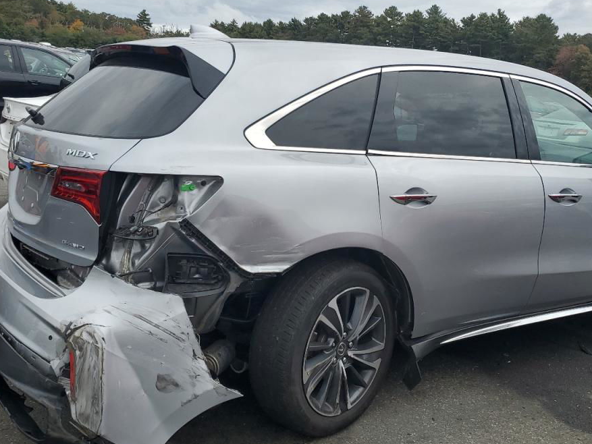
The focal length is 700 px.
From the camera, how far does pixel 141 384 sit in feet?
8.05

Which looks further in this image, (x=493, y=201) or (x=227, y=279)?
(x=493, y=201)

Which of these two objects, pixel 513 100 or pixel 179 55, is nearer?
pixel 179 55

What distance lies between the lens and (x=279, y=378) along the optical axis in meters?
2.88

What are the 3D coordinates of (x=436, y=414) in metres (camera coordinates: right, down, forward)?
(0.70, 0.96, 3.44)

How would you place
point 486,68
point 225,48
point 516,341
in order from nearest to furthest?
point 225,48 → point 486,68 → point 516,341

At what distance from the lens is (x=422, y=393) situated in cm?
367

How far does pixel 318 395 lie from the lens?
10.1 feet

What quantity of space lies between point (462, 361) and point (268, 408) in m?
1.62

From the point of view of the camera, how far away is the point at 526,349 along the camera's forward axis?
4.42 meters

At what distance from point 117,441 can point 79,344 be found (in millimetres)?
359

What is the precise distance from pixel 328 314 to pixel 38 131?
1.50m

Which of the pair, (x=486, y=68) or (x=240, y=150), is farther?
(x=486, y=68)

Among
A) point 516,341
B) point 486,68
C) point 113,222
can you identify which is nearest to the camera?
point 113,222

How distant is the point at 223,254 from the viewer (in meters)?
2.69

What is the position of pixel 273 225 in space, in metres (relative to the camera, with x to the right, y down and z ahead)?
(-0.09, 0.01, 2.77)

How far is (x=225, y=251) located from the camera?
8.80ft

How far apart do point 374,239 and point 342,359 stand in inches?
22.3

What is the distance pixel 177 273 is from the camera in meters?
2.69

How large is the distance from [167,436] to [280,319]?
0.64 metres

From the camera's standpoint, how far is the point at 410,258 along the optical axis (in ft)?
10.5

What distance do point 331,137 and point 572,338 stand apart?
2.63 metres

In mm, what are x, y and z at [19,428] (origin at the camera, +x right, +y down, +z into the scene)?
(-1011, 757, 2587)
